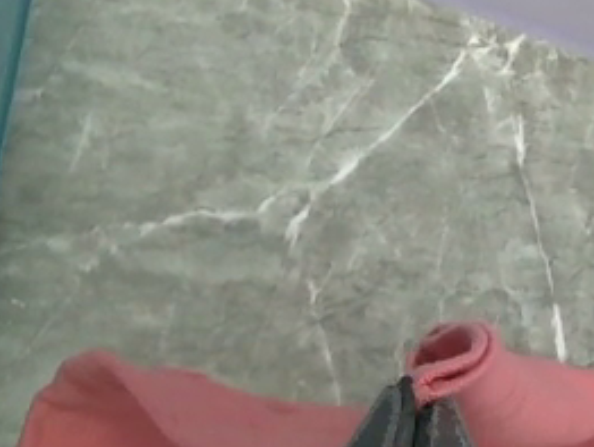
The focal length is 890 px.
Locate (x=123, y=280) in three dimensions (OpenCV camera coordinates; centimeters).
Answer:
(-6.8, 2.3, 37.3)

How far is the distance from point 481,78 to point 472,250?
0.349 feet

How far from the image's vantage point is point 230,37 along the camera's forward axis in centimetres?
44.0

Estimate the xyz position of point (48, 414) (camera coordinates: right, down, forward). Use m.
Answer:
(-0.089, 0.070, 0.337)

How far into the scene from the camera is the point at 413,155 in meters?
0.448

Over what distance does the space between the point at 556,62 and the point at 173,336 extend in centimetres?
28.2

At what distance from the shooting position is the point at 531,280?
1.447ft

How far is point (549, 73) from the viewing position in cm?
50.6

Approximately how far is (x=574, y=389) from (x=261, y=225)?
16.0 centimetres

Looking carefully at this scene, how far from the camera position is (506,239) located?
446 millimetres

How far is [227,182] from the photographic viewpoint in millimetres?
407

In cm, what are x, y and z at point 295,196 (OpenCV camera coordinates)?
(0.0, -1.2, 41.6)

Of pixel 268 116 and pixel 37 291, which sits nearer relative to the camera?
pixel 37 291

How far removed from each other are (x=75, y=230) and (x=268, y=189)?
85 mm

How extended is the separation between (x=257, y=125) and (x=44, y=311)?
0.129m

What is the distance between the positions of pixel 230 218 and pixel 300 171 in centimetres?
4.4

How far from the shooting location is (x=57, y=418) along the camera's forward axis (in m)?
0.336

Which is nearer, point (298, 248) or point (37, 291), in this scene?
point (37, 291)

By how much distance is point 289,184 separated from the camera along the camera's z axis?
1.369ft

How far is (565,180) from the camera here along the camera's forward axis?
18.77 inches
